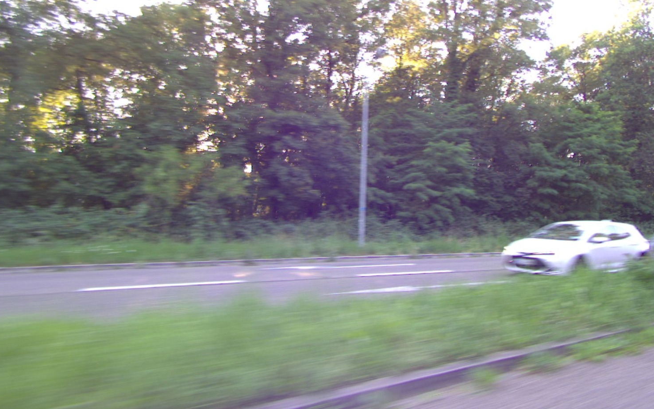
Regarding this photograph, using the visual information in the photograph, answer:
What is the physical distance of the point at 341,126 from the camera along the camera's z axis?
67.1 feet

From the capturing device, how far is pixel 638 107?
33.2 m

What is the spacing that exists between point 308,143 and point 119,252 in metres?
12.6

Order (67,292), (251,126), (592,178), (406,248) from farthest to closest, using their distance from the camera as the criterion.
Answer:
(592,178) → (251,126) → (406,248) → (67,292)

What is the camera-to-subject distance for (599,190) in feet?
93.8

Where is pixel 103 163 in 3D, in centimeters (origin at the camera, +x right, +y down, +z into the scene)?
(-1021, -182, 1987)

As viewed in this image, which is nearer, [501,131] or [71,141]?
[71,141]

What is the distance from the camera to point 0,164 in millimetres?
15148

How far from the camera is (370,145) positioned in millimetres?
25577

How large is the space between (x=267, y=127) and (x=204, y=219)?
4712 millimetres

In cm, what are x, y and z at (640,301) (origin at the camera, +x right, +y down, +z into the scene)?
(455, 135, 630)

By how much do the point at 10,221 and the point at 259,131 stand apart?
10.1 meters

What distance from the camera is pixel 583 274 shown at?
6820mm

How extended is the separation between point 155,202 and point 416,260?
34.4 feet

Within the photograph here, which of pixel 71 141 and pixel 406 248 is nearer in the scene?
pixel 406 248

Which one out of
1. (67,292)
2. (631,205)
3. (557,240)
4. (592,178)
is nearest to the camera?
(67,292)

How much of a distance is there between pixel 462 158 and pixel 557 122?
10.1 metres

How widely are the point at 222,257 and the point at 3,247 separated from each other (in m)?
5.58

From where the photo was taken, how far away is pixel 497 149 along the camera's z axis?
3348 cm

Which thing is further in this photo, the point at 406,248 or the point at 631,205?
the point at 631,205

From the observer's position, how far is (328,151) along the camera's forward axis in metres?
24.7

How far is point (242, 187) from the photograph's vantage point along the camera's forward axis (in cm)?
1830

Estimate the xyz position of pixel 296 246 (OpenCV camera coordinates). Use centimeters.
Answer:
(-102, 136, 1451)
